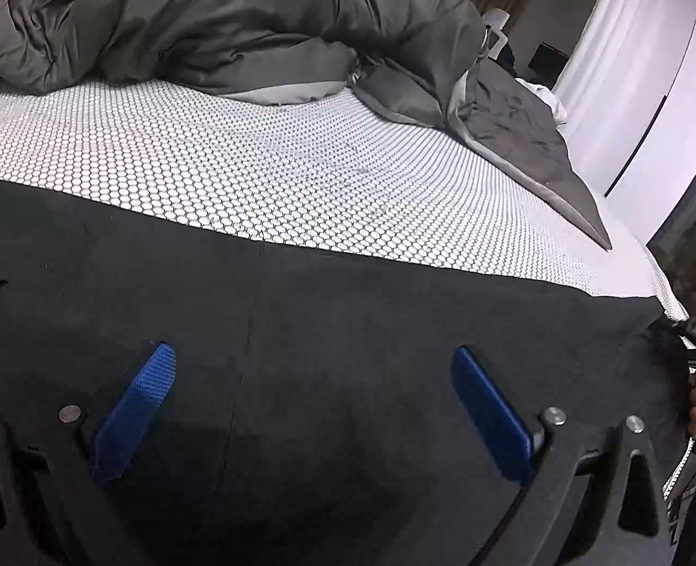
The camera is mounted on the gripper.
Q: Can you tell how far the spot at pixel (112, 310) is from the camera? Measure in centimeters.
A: 17.3 cm
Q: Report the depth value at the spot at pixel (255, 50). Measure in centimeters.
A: 42.7 cm
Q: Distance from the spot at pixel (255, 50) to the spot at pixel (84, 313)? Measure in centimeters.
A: 47.9 cm
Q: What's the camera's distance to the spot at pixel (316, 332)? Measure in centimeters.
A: 22.8 cm
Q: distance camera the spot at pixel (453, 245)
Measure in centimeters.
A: 38.8 cm
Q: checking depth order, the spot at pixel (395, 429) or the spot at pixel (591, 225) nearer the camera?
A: The spot at pixel (395, 429)
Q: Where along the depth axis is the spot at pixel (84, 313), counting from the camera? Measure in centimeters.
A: 16.2 cm
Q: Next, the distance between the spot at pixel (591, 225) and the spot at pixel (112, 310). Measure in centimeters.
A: 86.6 cm
